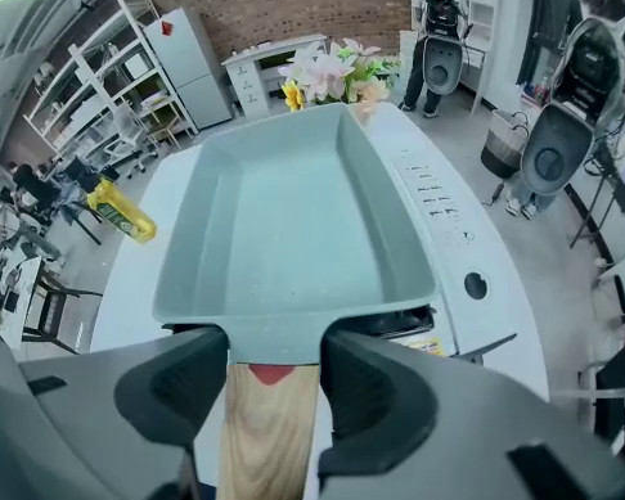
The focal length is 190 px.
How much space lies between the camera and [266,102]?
2.143 meters

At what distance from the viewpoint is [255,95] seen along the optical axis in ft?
6.550

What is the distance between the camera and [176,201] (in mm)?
374

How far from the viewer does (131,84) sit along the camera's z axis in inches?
51.63

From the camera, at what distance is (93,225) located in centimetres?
161.5

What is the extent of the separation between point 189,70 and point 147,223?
2.575 meters

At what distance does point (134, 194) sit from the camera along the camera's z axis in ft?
5.910

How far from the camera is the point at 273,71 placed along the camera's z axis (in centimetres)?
205.1

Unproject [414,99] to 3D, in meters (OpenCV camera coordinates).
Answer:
(1.166, -1.562, 1.705)

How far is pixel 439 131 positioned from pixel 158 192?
2.331 metres

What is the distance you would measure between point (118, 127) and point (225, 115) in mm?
1442

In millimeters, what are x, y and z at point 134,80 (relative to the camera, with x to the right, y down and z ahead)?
(-2585, -2618, 1557)

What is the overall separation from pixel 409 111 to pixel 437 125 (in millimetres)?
370

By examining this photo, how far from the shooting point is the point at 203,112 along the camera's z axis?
1.976m

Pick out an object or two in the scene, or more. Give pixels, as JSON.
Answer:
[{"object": "pan", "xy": [291, 223]}]

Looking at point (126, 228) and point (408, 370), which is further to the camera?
point (126, 228)
